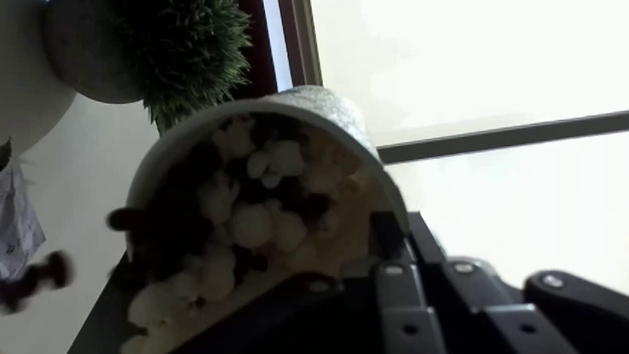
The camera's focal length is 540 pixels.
Input: Give the depth of the spot at pixel <494, 153> relative to the camera. [feet] Digits only.
Output: 4.8
Input: What is the depth value of the spot at pixel <452, 121>, in feet? Digits only.
Output: 4.7
Input: distance camera the spot at pixel <276, 156>
[feet] Digits only.
Output: 0.6
Input: Given the spot at pixel <362, 239> and the spot at pixel <546, 90>, return the one farther from the camera.
Output: spot at pixel <546, 90>
